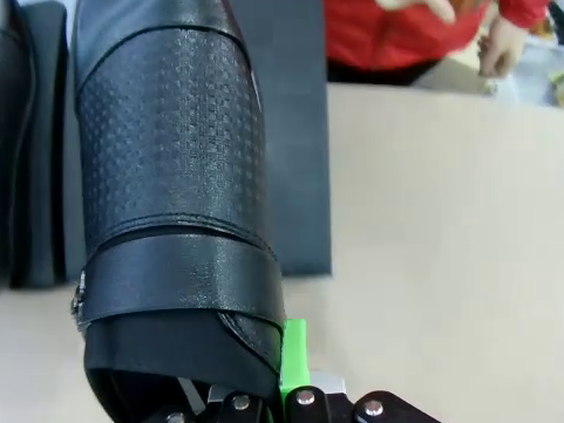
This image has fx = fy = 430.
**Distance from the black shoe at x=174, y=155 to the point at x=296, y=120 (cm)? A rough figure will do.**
roughly 21 cm

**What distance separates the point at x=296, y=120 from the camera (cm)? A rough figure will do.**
roughly 32 cm

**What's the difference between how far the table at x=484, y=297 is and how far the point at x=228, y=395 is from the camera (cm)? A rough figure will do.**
roughly 28 cm

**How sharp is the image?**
It is somewhat soft, with the background blurrier than the textured black item in front.

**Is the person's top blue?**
No, it's red.

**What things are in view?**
A black leather boot-like item with a strap, dark flat panels, a pale tabletop, part of a person in red, and a gripper with a bright green part.

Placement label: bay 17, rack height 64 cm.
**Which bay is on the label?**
The label says bay 17.

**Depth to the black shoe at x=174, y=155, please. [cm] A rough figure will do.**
roughly 12 cm

